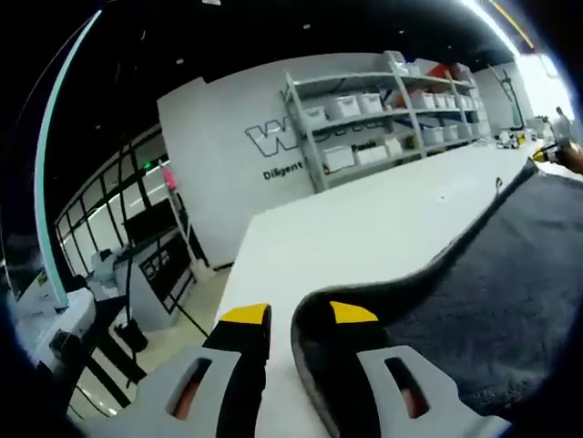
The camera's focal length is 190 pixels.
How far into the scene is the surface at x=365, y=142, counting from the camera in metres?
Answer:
2.56
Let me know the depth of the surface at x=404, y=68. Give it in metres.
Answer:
1.82
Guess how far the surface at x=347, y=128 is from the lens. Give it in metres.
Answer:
2.48
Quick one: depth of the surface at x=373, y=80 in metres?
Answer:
1.96
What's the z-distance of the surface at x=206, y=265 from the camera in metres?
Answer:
2.34
